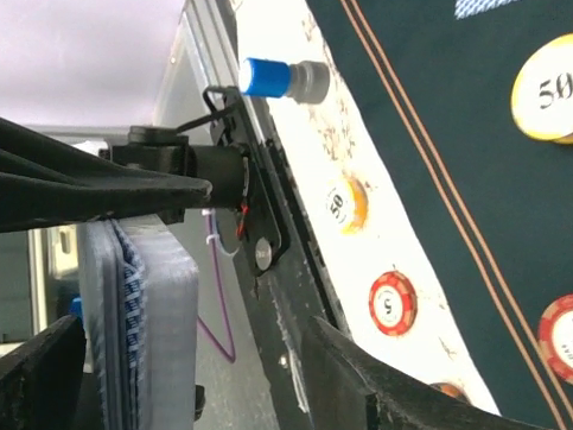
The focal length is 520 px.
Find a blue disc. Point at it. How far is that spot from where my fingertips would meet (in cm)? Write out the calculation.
Where the fingertips would meet: pixel (195, 326), depth: about 14.9 cm
Blue disc: pixel (263, 74), depth: about 37.0 cm
Ahead = object depth - fingertip depth = 37.0 - 14.9 = 22.1 cm
Right of the fingertips: about 4.2 cm
Down from the fingertips: about -15.3 cm
Straight-line distance = sqrt(ahead^2 + right^2 + down^2) = sqrt(22.1^2 + 4.2^2 + (-15.3)^2) = 27.2 cm
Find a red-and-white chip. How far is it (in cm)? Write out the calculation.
Position in the image: (393, 293)
Opposite edges: (392, 271), (392, 335)
Size in pixels = 335 - 271 = 64 px
True size: about 4.1 cm
Depth = focal length * true size / size in pixels = 520 * 4.1 / 64 = 33.3 cm
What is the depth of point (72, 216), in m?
0.127
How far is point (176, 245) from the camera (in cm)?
11.4
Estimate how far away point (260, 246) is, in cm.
49.1
